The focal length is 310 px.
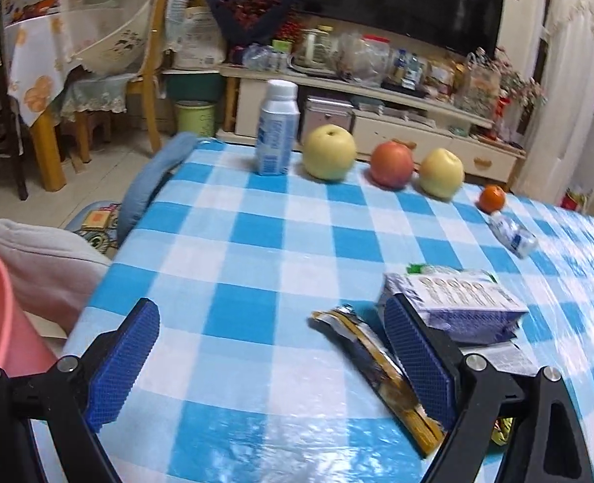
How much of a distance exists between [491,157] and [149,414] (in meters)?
1.88

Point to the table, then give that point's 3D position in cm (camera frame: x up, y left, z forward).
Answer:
(256, 250), at (-1.0, 4.1, 30.4)

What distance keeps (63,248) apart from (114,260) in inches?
2.39

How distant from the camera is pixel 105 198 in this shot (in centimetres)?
105.7

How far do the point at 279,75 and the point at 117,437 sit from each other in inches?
53.91

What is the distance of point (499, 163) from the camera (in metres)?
1.48

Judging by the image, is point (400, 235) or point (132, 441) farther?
point (400, 235)

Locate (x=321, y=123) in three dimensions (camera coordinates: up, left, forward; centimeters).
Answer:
(53.8, -12.0, 131.9)

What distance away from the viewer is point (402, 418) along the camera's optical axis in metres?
0.18

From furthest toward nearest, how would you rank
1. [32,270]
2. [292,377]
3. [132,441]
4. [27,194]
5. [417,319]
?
[27,194]
[32,270]
[292,377]
[132,441]
[417,319]

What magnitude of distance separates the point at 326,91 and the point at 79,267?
4.430ft

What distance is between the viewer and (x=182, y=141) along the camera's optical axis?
45.0cm

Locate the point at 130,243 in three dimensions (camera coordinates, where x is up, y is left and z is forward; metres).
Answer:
(-0.004, 0.170, 0.278)

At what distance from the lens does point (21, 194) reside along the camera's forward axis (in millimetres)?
929

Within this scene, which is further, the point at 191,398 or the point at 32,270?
the point at 32,270

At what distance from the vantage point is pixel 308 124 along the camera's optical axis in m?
1.32

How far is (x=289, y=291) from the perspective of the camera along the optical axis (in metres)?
0.27

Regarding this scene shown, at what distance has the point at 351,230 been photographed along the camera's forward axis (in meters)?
0.36
